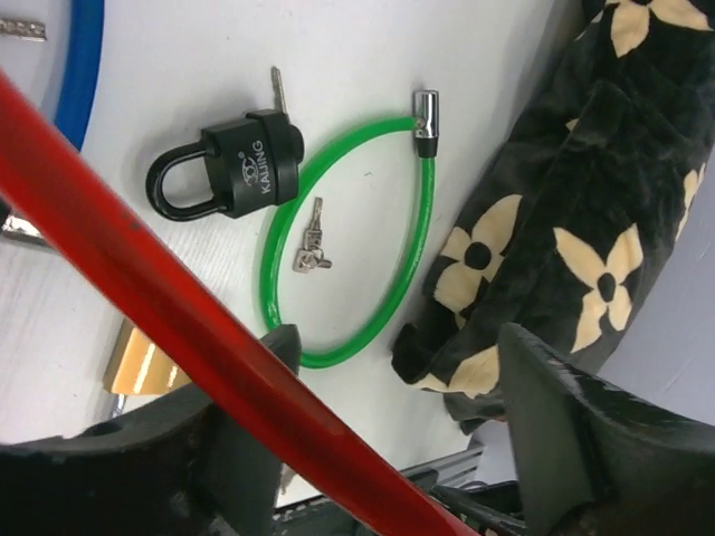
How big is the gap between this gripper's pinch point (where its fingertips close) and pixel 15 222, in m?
0.169

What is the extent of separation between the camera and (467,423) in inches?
28.92

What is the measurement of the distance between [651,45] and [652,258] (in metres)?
0.237

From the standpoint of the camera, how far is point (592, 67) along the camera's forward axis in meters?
0.510

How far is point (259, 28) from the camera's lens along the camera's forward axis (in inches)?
11.50

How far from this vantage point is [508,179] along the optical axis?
21.08 inches

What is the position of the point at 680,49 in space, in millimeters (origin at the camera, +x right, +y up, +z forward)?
(361, 244, 503)

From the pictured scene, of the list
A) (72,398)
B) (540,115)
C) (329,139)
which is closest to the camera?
(72,398)

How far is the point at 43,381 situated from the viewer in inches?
10.16

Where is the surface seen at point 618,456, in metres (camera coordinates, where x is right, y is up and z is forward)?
(0.038, -0.028, 0.067)

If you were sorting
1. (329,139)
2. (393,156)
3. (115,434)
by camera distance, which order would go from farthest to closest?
(393,156) → (329,139) → (115,434)

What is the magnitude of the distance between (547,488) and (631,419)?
0.118 ft

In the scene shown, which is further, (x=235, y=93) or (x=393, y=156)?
(x=393, y=156)

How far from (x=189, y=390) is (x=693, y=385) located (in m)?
0.853

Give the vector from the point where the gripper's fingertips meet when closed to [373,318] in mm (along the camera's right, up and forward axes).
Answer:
(4, -30, 322)

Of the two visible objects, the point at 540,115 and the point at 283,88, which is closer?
the point at 283,88

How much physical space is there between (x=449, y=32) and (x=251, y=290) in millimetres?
297

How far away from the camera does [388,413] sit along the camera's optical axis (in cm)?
55.5

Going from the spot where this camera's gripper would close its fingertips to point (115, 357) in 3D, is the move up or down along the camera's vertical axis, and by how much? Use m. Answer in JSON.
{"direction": "down", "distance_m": 0.030}

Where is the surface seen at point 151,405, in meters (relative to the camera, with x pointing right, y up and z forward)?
(-0.036, -0.024, 0.088)

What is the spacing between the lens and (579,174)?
0.493m

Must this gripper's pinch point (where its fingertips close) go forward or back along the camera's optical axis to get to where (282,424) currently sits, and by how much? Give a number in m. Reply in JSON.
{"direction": "back", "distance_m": 0.060}

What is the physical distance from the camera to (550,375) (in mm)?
98

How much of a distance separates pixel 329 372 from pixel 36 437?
22.8cm

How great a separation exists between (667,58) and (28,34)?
0.575 metres

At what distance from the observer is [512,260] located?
18.09 inches

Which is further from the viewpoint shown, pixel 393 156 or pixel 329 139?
pixel 393 156
